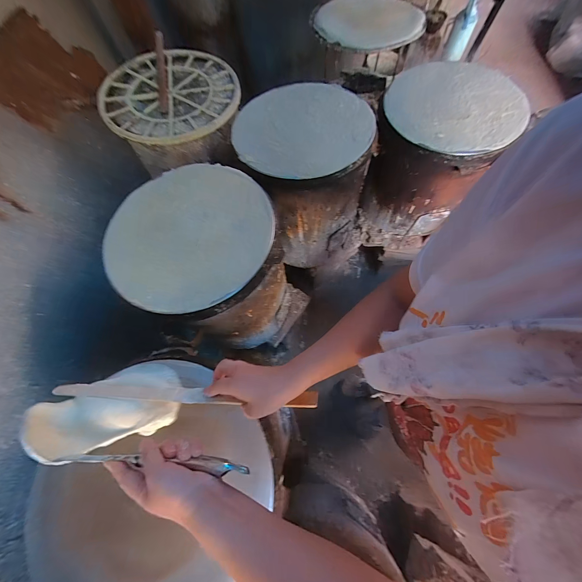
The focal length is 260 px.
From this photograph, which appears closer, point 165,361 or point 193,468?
point 193,468

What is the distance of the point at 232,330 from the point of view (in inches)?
26.99

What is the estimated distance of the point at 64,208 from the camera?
0.79 m

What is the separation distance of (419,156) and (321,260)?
1.562 ft

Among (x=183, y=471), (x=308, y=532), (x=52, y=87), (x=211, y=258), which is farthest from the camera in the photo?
(x=52, y=87)

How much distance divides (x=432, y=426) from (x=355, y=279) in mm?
1213

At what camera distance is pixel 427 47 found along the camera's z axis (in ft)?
6.53

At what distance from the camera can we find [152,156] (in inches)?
30.84

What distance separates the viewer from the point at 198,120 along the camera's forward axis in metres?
0.75

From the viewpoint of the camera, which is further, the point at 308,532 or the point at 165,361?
the point at 165,361

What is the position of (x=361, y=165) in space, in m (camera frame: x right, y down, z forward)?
(0.178, -0.320, 0.653)

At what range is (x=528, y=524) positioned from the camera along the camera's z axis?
0.419 ft

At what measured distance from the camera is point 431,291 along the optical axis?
26.3cm

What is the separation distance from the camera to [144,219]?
565 mm

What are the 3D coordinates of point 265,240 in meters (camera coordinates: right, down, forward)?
(-0.053, -0.107, 0.543)

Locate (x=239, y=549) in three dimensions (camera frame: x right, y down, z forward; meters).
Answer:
(-0.049, 0.248, 0.246)

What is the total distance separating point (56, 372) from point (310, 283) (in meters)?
1.05

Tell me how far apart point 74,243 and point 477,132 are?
1214 mm

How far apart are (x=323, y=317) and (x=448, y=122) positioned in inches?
34.81

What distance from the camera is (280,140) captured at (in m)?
0.65

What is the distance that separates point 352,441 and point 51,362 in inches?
43.47

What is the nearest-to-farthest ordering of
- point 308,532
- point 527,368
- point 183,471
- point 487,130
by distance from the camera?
point 527,368 → point 308,532 → point 183,471 → point 487,130

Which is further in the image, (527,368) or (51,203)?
(51,203)
